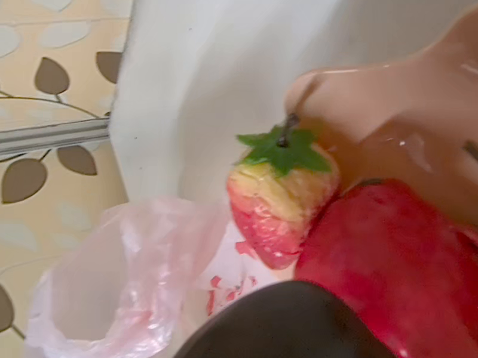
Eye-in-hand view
The large strawberry located at (282,184) less wide than 3 cm? Reply YES or NO. -> NO
